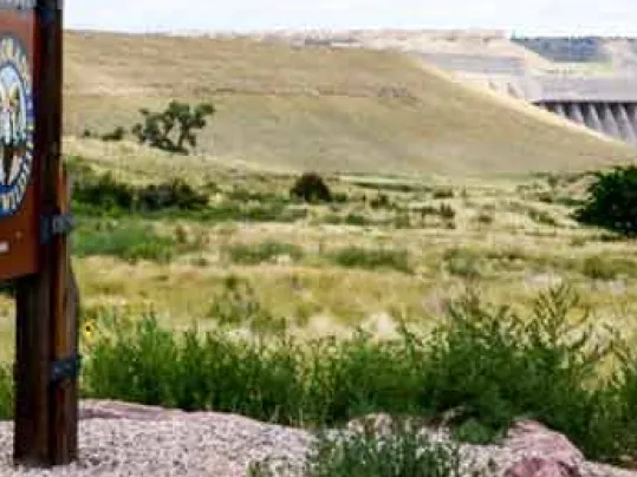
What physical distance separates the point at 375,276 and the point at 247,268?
8.43ft

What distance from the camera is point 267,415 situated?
1170 cm

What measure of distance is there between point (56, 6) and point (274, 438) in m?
2.40

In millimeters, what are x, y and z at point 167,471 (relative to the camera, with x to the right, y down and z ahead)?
(-692, 1068, 9060)

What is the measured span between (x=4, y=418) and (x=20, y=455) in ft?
8.04

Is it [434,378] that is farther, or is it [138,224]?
[138,224]

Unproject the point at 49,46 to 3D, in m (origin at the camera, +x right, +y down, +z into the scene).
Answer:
(-1.28, -0.91, 9.39)

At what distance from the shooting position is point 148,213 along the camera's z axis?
58.1 meters

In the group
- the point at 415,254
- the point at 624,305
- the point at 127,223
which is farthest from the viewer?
the point at 127,223

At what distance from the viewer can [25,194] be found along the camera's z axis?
9185 millimetres

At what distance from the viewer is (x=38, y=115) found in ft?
30.6

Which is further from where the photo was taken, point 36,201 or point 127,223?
point 127,223

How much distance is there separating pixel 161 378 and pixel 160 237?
29.5 metres

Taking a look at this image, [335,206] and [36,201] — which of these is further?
[335,206]

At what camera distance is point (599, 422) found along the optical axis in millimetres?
11144

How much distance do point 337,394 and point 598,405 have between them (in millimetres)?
1522

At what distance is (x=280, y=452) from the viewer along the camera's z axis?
953cm

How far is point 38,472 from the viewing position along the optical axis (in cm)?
906

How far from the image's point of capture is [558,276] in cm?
3500

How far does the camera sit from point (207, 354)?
12.2 meters

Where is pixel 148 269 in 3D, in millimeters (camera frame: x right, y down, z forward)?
(-2706, 498, 31484)

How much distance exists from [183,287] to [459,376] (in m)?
18.1

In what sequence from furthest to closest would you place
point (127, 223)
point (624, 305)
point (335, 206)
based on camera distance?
point (335, 206) > point (127, 223) > point (624, 305)
